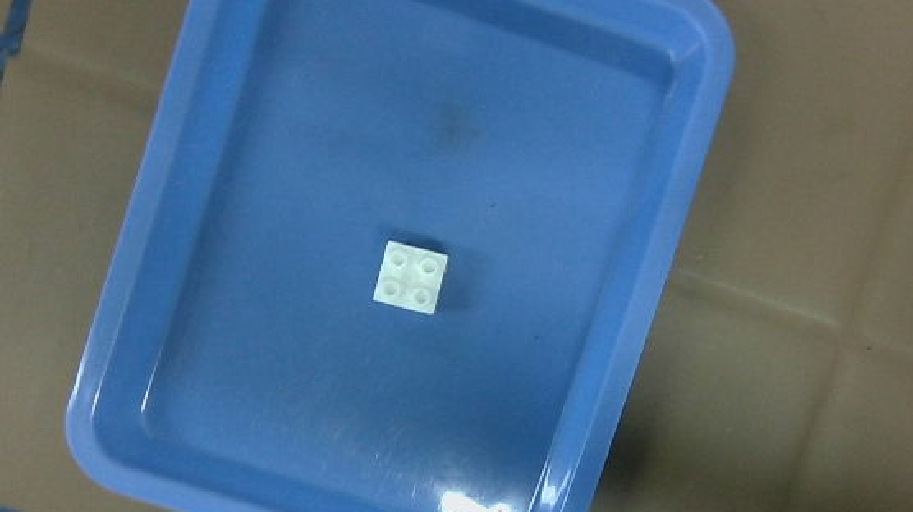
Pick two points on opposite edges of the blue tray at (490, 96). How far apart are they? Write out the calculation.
Physical size ≈ 26.1 cm
Edge pixels: (145, 157), (652, 311)
Apparent size = √((652 − 145)² + (311 − 157)²) = 530 px
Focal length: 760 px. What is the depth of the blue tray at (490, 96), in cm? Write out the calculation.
Distance from the camera = focal length × physical size / apparent size = 760 × 26.1 / 530 = 37.4 cm
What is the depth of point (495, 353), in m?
0.417
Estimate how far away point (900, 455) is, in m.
0.434
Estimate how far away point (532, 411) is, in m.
0.420
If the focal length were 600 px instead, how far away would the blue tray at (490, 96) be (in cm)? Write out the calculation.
Distance from the camera = focal length × physical size / apparent size = 600 × 26.1 / 530 = 29.5 cm
